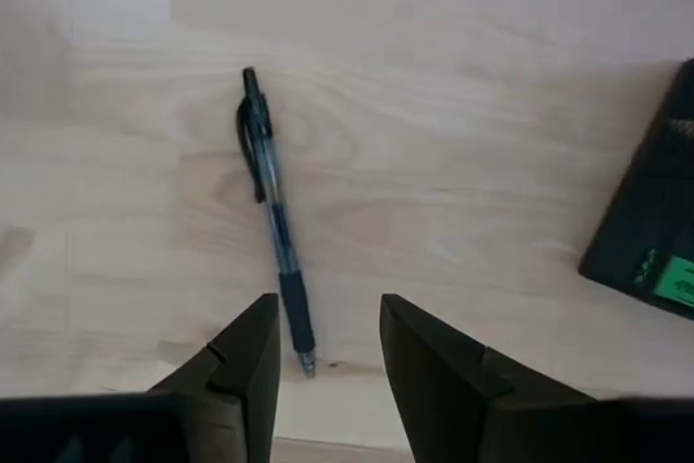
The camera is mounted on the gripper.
Viewed through the wrist-mounted camera, the dark pen at (255, 130) is displaced vertically from the gripper's boresight by 37 millimeters up.
Centering the tool tip on the green tag at (680, 282) calls for a sideways translation of 163 millimeters to the right.
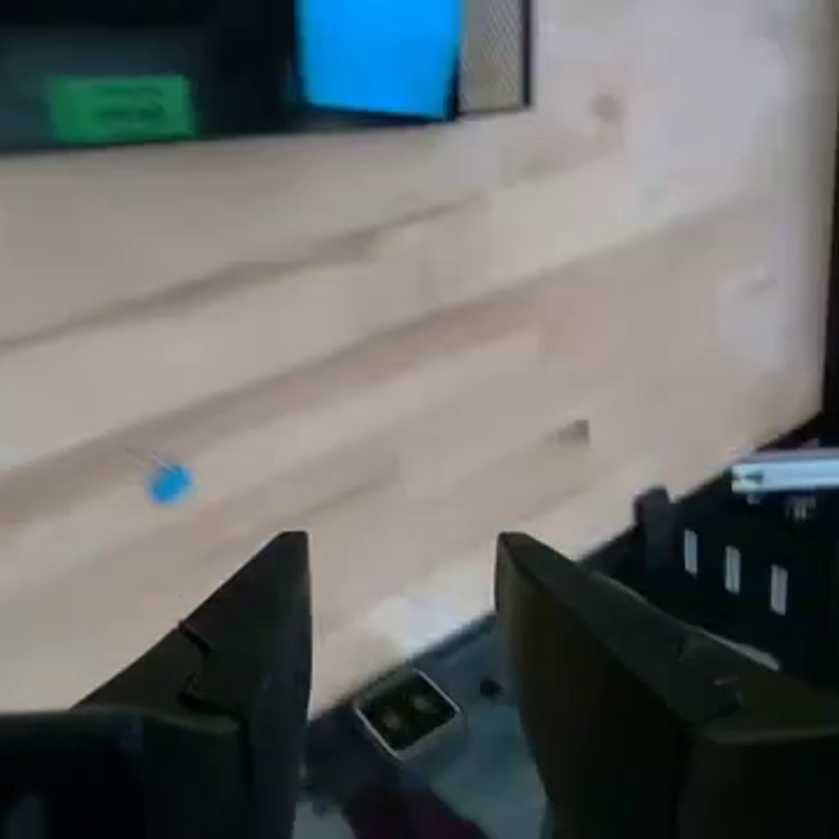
Viewed through the wrist-mounted camera, the green tag at (110, 108) is displaced vertically from the gripper's boresight by 70 millimeters up.
Centering the tool tip on the green tag at (110, 108) calls for a sideways translation of 89 millimeters to the left.
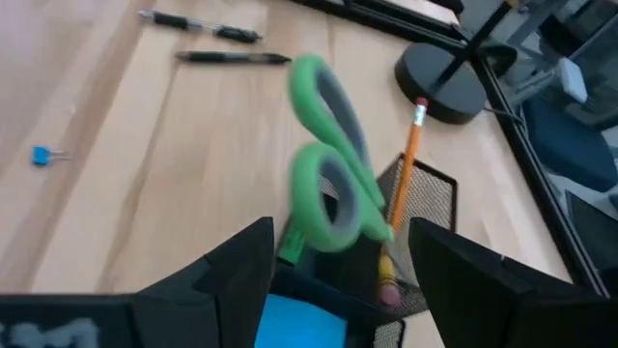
Viewed through the wrist-mounted camera, the small green eraser at (291, 251) is displaced vertically from the gripper's boresight by 97 millimeters down.
Centering the tool tip on the small green eraser at (291, 251) calls for a sideways translation of 27 millimeters to the left.
